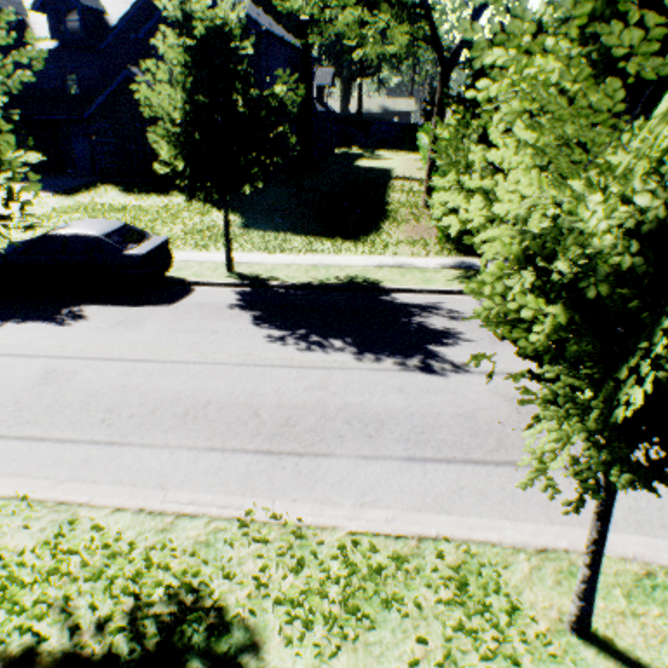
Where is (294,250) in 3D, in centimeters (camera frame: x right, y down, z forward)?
(-135, -283, 1853)

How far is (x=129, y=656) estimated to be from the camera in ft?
15.3

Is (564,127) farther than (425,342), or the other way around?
(425,342)

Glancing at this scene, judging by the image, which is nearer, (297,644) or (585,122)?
(585,122)

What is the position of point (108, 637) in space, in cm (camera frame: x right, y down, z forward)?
(-195, 261, 482)

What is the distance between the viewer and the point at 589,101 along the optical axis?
379 cm

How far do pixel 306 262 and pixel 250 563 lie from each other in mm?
11939

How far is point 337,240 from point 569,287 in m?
16.8

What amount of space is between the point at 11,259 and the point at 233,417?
9409 millimetres

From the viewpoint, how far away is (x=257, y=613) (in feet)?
16.6

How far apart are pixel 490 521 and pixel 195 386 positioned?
526cm

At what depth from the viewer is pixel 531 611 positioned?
201 inches

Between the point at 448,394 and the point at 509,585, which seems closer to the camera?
the point at 509,585

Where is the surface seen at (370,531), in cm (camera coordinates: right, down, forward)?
(39, 211, 604)

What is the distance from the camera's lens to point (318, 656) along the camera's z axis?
15.3 feet

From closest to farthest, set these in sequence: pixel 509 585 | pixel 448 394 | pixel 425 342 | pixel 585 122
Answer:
pixel 585 122
pixel 509 585
pixel 448 394
pixel 425 342

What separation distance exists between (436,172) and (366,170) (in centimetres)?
1350

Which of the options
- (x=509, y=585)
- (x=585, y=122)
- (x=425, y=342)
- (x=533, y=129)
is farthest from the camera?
(x=425, y=342)

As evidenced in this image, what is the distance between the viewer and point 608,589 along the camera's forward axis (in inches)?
211

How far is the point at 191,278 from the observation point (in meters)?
15.1

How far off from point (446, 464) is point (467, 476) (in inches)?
13.1

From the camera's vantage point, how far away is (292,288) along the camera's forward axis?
47.9 ft

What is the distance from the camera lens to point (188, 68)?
13.2m
